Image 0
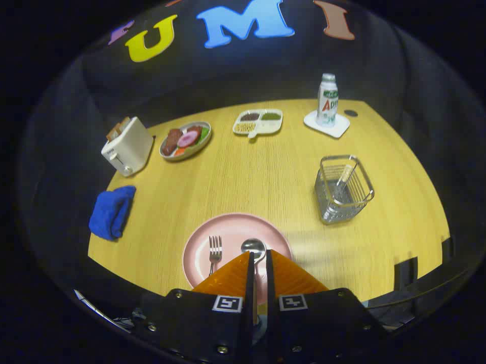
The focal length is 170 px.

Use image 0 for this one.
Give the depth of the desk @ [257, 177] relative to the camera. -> The desk @ [257, 177] sits about 38.4 cm away.
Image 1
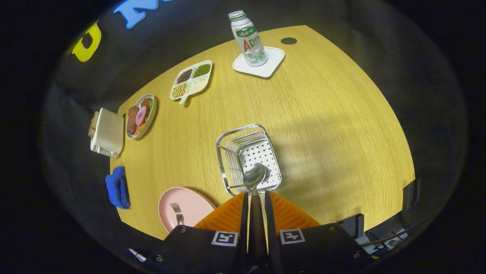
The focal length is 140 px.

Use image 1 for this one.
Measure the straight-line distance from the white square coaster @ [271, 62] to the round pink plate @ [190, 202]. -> About 46.3 cm.
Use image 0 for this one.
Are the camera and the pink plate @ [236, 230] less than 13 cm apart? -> no
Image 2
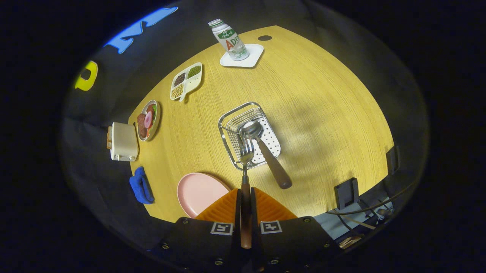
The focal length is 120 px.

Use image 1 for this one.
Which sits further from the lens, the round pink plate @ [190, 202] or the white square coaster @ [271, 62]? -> The white square coaster sits farther back.
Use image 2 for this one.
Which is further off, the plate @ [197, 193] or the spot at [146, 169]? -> It's the spot at [146, 169].
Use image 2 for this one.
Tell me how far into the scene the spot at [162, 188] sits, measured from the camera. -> Approximately 36.1 cm.
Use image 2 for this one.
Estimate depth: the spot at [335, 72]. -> It's about 22.5 cm away.
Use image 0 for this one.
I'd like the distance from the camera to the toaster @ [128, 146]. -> Estimated at 43.4 cm.
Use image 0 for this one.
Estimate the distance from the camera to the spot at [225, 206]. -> Maybe 35.0 cm.
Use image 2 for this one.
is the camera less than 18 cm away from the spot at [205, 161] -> no
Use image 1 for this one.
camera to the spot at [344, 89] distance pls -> It's about 26.5 cm away.
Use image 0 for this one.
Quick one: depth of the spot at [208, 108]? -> Estimated at 72.5 cm.
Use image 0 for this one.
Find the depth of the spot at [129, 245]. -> Close to 33.4 cm.
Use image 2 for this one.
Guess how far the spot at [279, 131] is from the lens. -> That's 26.0 cm.
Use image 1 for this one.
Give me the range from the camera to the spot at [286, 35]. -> It's about 40.2 cm away.
